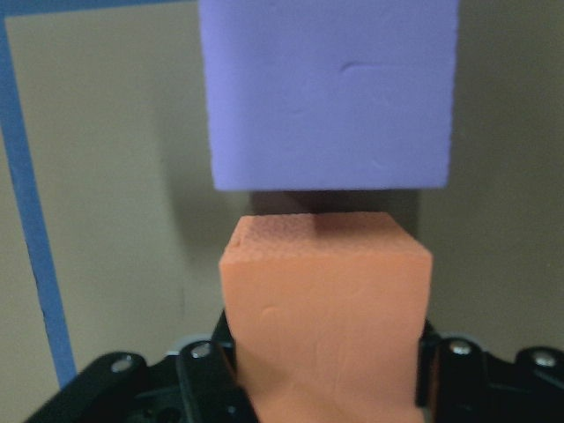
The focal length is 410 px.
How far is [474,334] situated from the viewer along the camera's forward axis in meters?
0.183

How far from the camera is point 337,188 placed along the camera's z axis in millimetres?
105

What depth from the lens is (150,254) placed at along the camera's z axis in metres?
0.177

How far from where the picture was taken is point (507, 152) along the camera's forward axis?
16.3cm

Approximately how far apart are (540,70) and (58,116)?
7.40 inches

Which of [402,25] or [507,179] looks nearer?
[402,25]

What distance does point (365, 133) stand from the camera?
0.100 meters

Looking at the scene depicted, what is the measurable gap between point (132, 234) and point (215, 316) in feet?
0.166

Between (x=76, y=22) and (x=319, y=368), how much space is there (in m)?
0.151

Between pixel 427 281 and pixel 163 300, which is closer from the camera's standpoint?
pixel 427 281

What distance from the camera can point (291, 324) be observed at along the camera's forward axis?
11.2cm

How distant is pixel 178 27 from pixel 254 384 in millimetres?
130

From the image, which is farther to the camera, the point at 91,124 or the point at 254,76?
the point at 91,124

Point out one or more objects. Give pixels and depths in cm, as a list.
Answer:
- purple block [329, 92]: 9.8 cm
- orange block [327, 308]: 11.1 cm

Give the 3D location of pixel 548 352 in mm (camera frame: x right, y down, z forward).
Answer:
(66, 36, 104)

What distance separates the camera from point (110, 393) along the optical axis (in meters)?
0.092

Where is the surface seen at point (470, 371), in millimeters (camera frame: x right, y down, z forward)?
(44, 39, 100)

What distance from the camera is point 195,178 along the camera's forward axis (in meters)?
0.168
